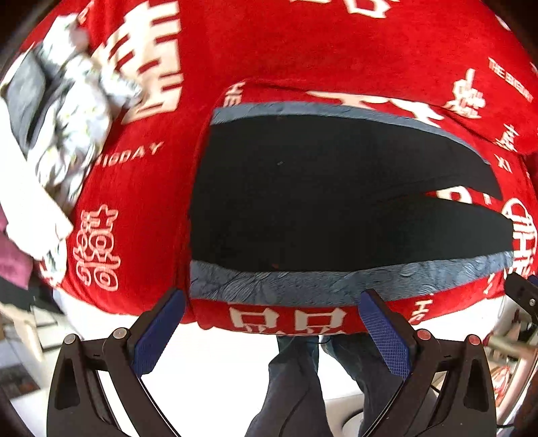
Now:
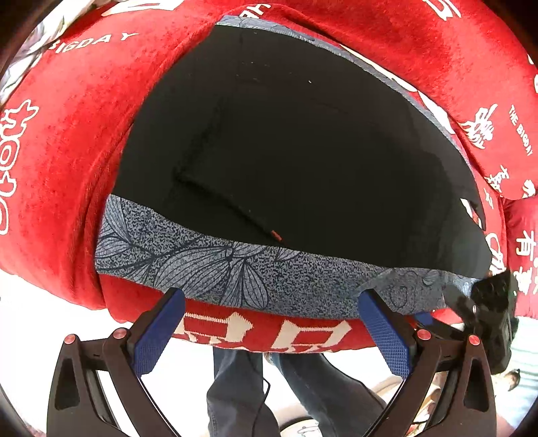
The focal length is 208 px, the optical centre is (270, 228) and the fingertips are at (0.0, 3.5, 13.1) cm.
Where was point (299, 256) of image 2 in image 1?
[288, 274]
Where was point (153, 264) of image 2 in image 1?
[220, 289]
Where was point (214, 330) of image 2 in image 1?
[259, 321]
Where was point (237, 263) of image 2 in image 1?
[258, 282]
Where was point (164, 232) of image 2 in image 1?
[222, 274]
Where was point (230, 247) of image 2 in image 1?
[254, 275]
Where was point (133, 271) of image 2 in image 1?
[210, 294]
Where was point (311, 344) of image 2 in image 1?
[321, 325]
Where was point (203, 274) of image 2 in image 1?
[243, 290]
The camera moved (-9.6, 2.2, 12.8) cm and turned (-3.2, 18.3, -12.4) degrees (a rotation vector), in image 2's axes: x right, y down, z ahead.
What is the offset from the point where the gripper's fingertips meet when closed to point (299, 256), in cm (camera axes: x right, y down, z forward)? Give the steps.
Same point in image 1: (288, 274)
Lens distortion: small
With the camera's turn undone = (288, 274) rotated by (3.2, -18.3, 12.4) degrees = (212, 259)
Shift in x = 212 - 299 = -87 px
Pixels from centre = 212 - 270 = -58 px
Depth = (focal length · move right - pixels from centre · move ahead) / shift = (208 · (-9.6) - (-58) · 12.8) / (-87) = (-1996.8 - (-742.4)) / (-87) = -1254.4 / (-87) = 14.4 cm
Right of the camera = (x - centre x) · depth / focal length = (299 - 270) · 14.4 / 208 = 2.0 cm
Down from the camera = (y - centre y) · depth / focal length = (256 - 228) · 14.4 / 208 = 1.9 cm
From the fingertips = (right, down, depth) - fingertips = (2.0, 1.9, 14.4) - (0.0, 3.5, 13.1) = (2.0, -1.6, 1.3) cm
Between the fingers? no
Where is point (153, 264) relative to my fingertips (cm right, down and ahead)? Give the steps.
Same point in image 1: (220, 289)
Lens distortion: too large to triangulate
Depth by eye ≈ 12.4 cm
Right of the camera ≈ -8.0 cm
Down from the camera ≈ 2.4 cm
From the fingertips = (right, down, depth) - fingertips = (-8.0, 2.4, 12.4) - (0.0, 3.5, 13.1) = (-8.0, -1.1, -0.7) cm
Between the fingers? no
